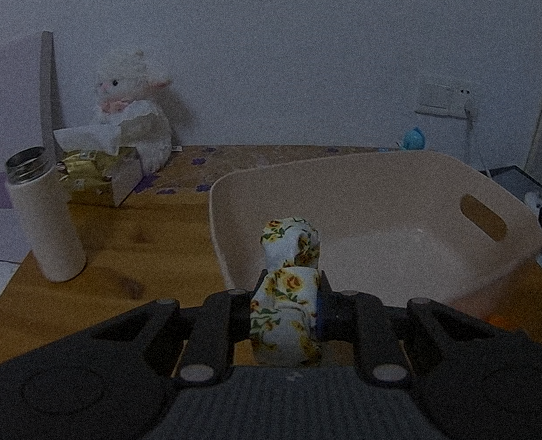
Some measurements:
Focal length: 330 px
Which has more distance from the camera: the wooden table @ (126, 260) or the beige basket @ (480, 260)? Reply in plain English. The wooden table sits farther back.
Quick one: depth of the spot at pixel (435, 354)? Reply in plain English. About 0.068 meters from the camera.
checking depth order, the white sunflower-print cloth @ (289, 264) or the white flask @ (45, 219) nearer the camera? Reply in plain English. The white sunflower-print cloth is nearer the lens.
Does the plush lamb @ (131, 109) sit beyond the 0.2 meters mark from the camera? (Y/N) Y
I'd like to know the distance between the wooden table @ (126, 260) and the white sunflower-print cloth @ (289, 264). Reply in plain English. Somewhere around 0.315 meters.
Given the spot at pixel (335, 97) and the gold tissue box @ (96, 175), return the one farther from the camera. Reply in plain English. The spot at pixel (335, 97) is deeper.
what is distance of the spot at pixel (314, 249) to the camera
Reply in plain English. That's 0.135 meters.
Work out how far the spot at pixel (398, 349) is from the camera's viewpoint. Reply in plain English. Maybe 0.068 meters.
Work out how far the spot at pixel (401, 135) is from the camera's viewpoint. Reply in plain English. I'd say 0.658 meters.
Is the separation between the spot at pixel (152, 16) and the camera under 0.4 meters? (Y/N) N
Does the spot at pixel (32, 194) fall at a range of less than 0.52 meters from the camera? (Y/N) Y
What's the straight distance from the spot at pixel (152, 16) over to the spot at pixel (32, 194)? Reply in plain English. Close to 0.428 meters.
